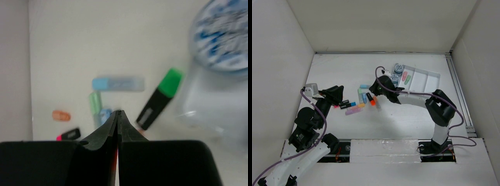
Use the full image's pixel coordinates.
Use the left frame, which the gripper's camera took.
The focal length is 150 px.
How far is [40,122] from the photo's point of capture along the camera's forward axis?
1.792 ft

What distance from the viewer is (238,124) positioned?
167 mm

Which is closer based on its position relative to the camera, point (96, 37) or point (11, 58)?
point (96, 37)

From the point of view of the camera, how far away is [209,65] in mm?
122

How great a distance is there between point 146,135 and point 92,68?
0.184 meters

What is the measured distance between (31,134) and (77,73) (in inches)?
16.07

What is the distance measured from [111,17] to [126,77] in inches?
4.83

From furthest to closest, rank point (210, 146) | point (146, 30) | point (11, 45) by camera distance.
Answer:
point (11, 45)
point (146, 30)
point (210, 146)

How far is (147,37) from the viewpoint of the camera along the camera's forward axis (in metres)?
0.242

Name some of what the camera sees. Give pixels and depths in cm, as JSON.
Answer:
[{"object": "pale blue marker", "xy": [118, 83], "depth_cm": 26.5}, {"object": "black highlighter", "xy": [159, 99], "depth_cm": 21.6}, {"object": "pale green marker", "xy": [95, 102], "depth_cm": 30.8}]

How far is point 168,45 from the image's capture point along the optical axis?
219mm

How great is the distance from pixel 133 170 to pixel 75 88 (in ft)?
1.225

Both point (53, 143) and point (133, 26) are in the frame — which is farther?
point (133, 26)

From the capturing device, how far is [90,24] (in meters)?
0.335

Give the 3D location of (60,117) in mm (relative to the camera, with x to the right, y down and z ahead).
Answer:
(-177, 65, 418)

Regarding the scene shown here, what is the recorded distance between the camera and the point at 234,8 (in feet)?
0.361

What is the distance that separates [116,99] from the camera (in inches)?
11.42

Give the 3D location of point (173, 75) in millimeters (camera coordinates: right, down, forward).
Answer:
(64, -24, 203)
